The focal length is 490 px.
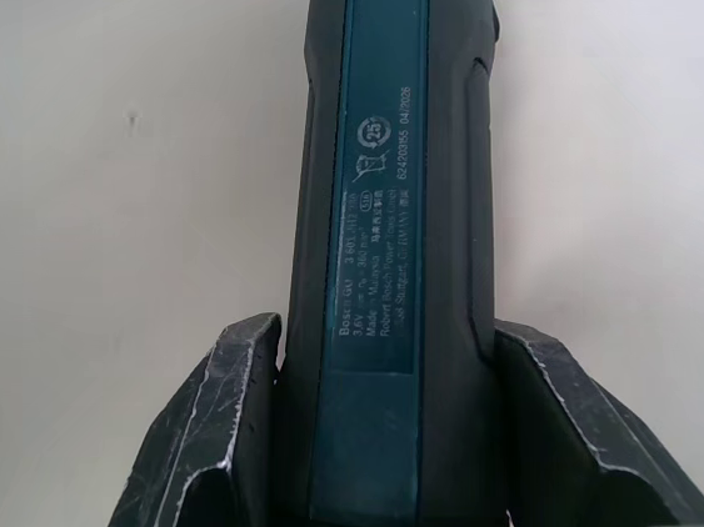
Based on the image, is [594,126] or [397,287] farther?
[594,126]

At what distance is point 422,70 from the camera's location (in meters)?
0.08

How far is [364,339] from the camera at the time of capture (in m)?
0.07

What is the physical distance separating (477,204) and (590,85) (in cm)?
6.5

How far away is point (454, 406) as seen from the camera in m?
0.07

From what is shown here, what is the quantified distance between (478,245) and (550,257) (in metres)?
0.04

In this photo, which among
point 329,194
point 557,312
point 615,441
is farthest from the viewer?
point 557,312

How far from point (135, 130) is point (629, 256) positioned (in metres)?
0.12

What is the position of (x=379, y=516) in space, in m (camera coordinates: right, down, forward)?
(0.004, 0.036, 0.068)

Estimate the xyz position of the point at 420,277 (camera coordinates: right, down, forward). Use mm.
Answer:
(11, 2, 76)

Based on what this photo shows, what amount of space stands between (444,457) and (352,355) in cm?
2.0

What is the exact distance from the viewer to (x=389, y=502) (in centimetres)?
6.8

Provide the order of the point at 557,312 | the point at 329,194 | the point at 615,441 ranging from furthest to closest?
the point at 557,312 → the point at 329,194 → the point at 615,441

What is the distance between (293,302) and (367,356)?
0.02 meters

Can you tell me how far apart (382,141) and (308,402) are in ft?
0.14

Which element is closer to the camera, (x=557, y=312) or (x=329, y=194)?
(x=329, y=194)

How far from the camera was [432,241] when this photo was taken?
0.08 meters

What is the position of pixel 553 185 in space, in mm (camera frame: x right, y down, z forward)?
(47, -18, 117)

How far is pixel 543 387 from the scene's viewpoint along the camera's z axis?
0.07 m

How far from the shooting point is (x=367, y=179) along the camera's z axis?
0.08m

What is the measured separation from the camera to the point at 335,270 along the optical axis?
0.08 meters

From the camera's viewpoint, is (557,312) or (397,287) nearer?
(397,287)

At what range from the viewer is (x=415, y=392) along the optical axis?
71 mm
